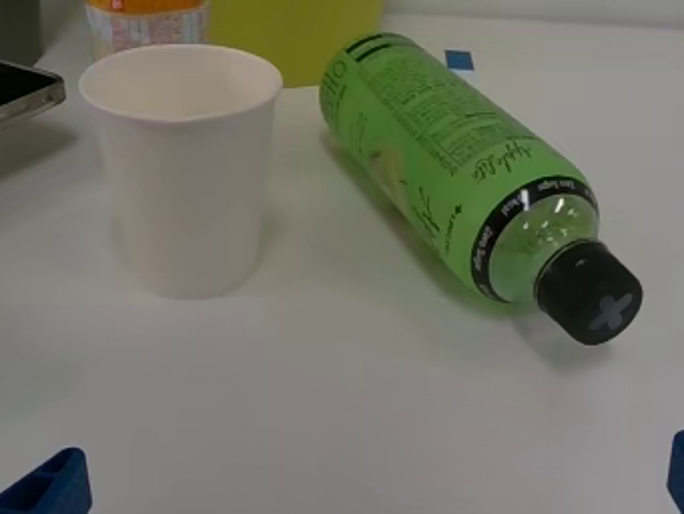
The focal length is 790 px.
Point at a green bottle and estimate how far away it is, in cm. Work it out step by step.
Pixel: (504, 213)
Edges: (430, 242), (535, 137)
Apparent size = √((535 − 430)² + (242 − 137)²) = 148 px
Physical size ≈ 5.8 cm
Depth = focal length × physical size ÷ apparent size = 790 × 5.8 ÷ 148 = 31.0 cm
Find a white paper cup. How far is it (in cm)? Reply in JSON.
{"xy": [187, 155], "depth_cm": 26.6}
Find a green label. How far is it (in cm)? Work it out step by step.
Pixel: (438, 149)
Edges: (391, 198), (493, 104)
Apparent size = √((493 − 391)² + (198 − 104)²) = 139 px
Physical size ≈ 5.9 cm
Depth = focal length × physical size ÷ apparent size = 790 × 5.9 ÷ 139 = 33.5 cm
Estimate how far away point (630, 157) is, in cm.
44.8
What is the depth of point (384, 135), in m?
0.35
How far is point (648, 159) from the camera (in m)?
0.45
